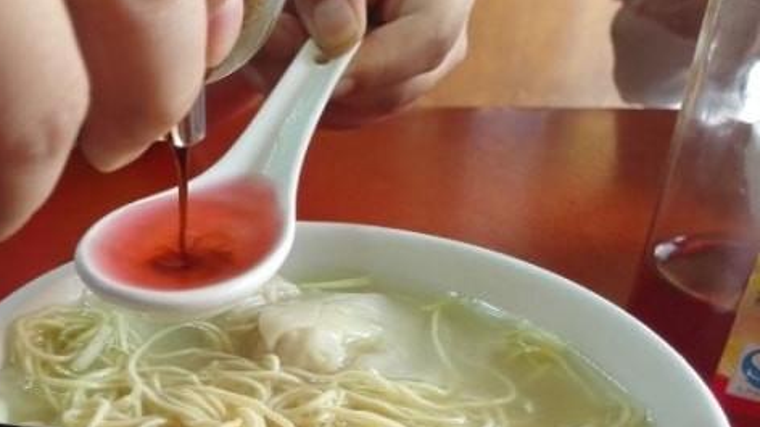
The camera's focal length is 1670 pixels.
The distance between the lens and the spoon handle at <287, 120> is 42 cm.
